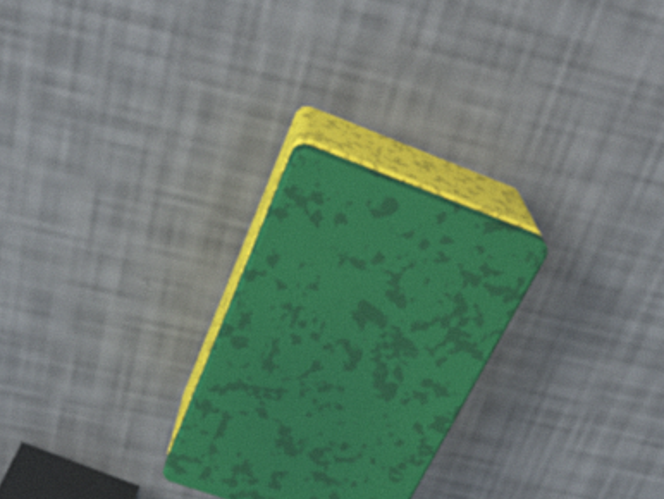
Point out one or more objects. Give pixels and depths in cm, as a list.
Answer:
- sponge (351,329): 19.1 cm

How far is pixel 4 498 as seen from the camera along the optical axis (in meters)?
0.22

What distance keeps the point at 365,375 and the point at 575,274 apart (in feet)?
0.21

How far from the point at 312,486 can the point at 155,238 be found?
70 millimetres

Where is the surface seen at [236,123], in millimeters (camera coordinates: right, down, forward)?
(-22, -29, 208)

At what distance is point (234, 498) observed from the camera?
21.0 centimetres

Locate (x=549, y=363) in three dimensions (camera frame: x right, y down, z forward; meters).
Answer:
(0.056, 0.030, 0.234)

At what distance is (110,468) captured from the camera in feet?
0.81

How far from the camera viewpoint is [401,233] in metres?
0.18

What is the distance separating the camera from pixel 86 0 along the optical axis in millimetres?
197

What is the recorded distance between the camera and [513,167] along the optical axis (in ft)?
0.70

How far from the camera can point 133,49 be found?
20.1cm

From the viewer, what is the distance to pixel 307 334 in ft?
0.63
